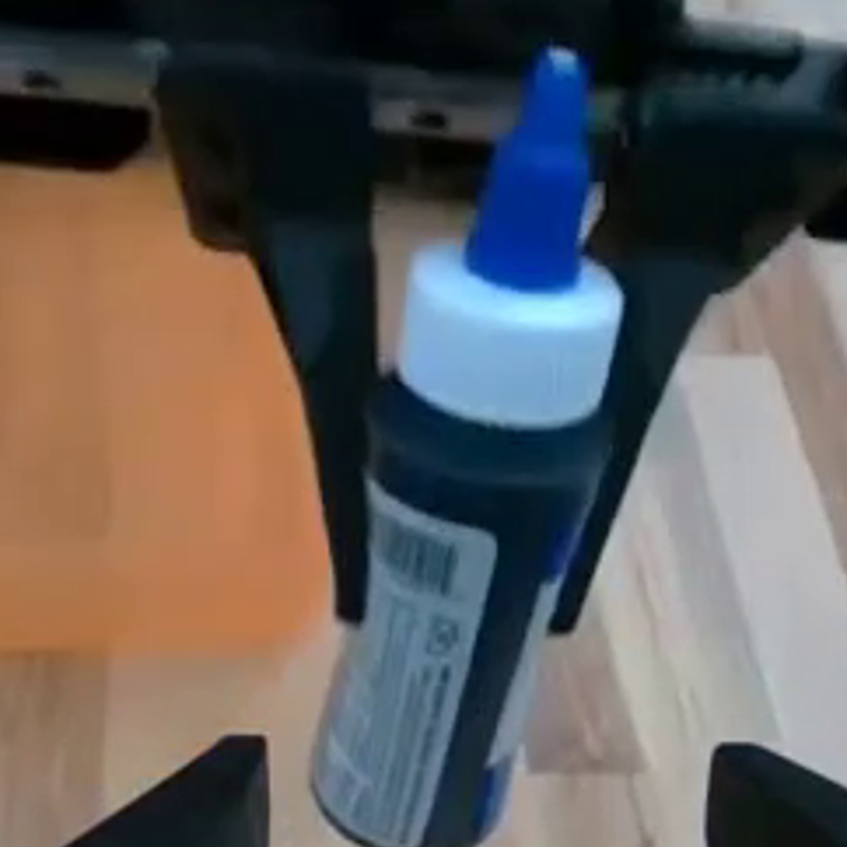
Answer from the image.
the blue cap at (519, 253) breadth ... 1.2 cm
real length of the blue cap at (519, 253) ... 2.7 cm
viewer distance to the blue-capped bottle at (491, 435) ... 14.6 cm
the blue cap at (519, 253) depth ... 13.9 cm
